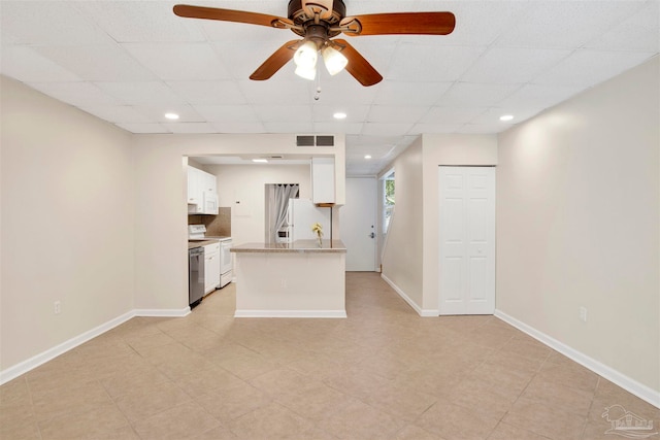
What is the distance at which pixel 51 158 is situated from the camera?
2.86 m

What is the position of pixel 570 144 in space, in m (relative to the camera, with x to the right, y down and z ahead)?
(2.38, -0.75, 2.90)

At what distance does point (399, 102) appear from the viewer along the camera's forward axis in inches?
118

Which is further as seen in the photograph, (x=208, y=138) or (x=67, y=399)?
(x=208, y=138)

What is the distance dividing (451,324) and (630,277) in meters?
1.91

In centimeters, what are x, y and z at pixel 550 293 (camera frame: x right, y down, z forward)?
(237, 79, 315)

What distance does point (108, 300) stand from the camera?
3.63 meters

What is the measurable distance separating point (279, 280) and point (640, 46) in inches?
160

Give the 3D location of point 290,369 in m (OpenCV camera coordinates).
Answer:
(-0.36, 1.35, 2.64)

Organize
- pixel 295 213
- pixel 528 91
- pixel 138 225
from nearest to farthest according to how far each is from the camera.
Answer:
pixel 528 91, pixel 138 225, pixel 295 213

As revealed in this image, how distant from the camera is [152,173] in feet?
13.4

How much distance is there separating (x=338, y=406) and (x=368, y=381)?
1.36 feet

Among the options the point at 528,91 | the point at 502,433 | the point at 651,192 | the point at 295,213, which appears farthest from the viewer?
the point at 295,213

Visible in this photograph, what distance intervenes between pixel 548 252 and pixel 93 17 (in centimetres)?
436

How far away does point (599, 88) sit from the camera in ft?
8.48

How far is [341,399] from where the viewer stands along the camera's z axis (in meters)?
2.21

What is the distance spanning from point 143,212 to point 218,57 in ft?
9.28

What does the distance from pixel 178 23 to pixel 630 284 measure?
3.82m

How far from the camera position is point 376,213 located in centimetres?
748

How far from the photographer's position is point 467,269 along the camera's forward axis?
13.5ft

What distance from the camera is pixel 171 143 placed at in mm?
4102

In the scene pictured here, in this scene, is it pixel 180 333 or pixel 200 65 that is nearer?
pixel 200 65

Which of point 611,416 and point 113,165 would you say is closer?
point 611,416
